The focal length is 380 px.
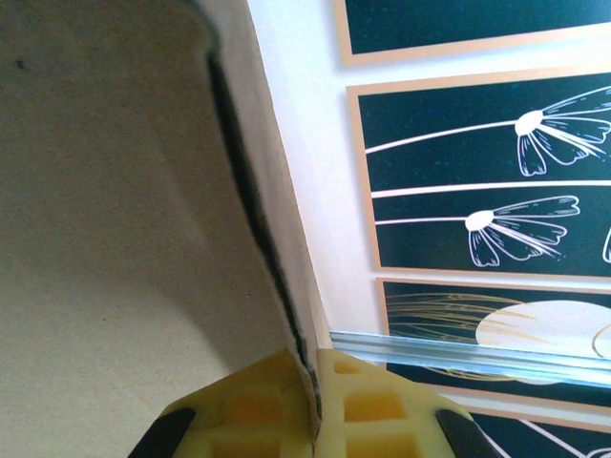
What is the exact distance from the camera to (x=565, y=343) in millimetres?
672

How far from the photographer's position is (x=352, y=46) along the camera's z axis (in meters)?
0.35

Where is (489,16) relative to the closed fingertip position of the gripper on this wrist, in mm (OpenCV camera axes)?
(151, -211, 214)

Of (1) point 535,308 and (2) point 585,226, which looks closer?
(2) point 585,226

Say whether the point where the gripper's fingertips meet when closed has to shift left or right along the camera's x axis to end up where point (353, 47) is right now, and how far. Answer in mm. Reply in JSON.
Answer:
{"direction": "right", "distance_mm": 45}

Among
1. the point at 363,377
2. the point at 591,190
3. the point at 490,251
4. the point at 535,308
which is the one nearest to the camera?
the point at 363,377

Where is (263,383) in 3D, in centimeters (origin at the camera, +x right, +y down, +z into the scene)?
(-0.8, 3.0, 7.4)

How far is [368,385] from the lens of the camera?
0.239 ft

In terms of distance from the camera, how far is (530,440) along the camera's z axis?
661mm

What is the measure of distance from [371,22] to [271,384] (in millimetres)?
339

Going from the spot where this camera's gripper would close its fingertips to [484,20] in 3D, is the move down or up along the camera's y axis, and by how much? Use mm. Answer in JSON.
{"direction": "up", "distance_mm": 209}

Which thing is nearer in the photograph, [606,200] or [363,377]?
[363,377]

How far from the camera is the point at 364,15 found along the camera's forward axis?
326mm

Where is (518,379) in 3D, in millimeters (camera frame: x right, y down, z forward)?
(416, 287, 723)

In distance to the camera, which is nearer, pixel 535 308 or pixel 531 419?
pixel 535 308

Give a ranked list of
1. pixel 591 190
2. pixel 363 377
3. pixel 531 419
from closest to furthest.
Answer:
pixel 363 377, pixel 591 190, pixel 531 419

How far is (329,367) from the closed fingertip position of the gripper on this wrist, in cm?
1.5

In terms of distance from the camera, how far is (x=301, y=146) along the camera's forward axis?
448 mm

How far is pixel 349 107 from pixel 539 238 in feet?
1.01

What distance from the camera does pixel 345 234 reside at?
56.1 centimetres

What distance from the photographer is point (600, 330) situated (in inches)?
24.33

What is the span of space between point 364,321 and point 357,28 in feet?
1.87

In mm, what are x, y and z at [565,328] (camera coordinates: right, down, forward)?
(447, 166, 638)

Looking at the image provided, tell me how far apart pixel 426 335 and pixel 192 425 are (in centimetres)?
77.0

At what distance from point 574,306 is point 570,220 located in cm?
21.1

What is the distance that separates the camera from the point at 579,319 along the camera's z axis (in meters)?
0.61

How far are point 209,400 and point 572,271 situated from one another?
1.973 ft
